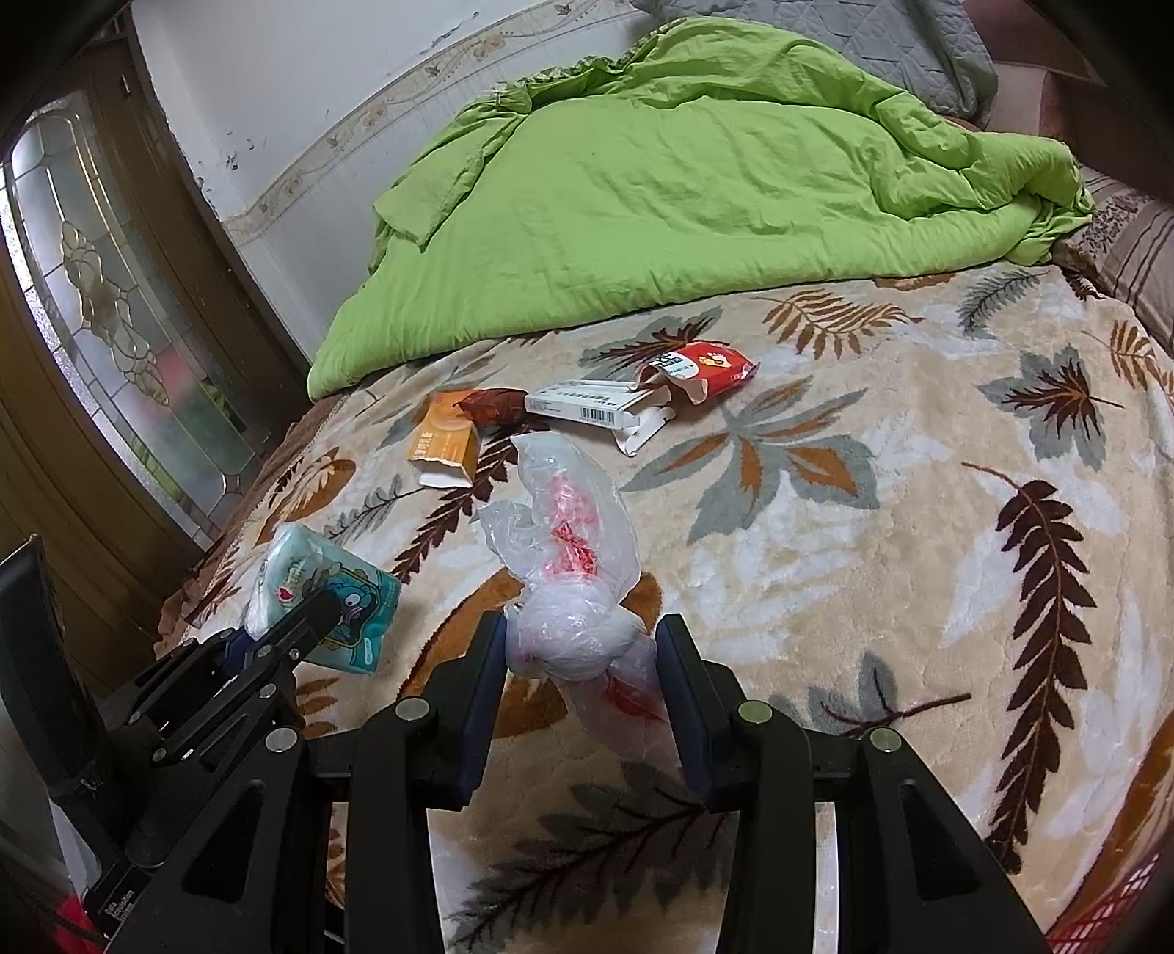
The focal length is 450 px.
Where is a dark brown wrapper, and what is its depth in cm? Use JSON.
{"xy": [495, 404], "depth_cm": 35.7}
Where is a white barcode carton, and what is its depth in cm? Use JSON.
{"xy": [587, 404], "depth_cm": 31.5}
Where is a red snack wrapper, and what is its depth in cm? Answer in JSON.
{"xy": [704, 370], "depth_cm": 28.1}
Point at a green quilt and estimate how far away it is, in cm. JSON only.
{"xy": [698, 183], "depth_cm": 44.6}
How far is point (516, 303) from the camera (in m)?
0.52
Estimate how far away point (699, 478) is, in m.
0.27
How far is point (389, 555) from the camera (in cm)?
31.4
